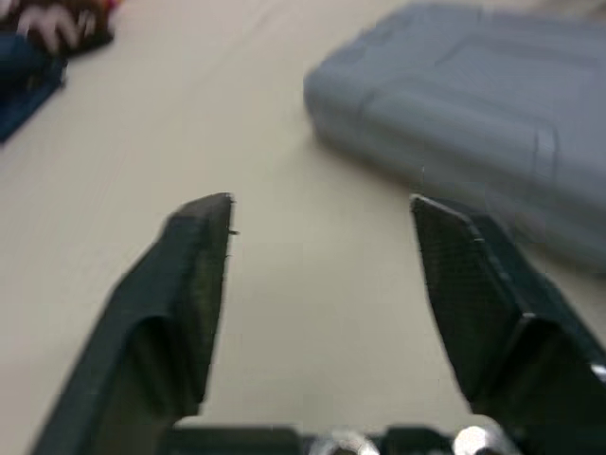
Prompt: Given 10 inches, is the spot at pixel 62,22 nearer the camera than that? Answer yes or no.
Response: No

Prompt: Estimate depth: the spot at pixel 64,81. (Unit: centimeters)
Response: 45.4

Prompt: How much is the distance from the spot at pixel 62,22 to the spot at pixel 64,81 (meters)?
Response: 0.066

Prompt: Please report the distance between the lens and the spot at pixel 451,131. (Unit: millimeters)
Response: 176

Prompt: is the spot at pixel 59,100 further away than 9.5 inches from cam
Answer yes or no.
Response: Yes

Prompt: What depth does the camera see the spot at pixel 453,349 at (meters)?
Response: 0.075

